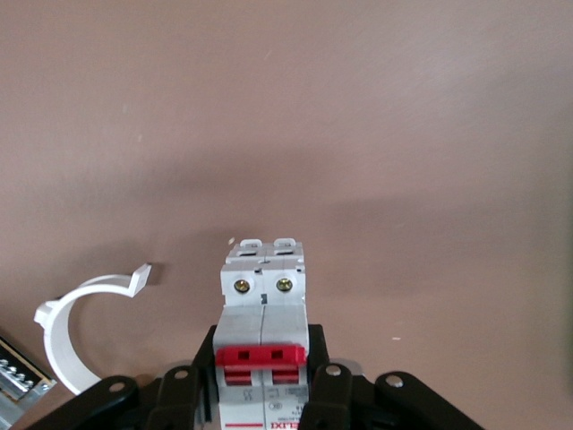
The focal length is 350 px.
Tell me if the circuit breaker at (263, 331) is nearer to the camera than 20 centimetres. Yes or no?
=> Yes
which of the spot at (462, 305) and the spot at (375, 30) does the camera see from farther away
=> The spot at (462, 305)
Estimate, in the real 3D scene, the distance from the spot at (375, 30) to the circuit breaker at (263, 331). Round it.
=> 21 centimetres
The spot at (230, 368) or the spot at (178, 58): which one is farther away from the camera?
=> The spot at (178, 58)
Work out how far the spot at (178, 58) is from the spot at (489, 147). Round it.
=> 23 centimetres
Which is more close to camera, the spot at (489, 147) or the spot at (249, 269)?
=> The spot at (249, 269)
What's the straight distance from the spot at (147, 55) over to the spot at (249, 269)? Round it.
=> 19 centimetres
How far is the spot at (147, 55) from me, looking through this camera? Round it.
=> 25 centimetres
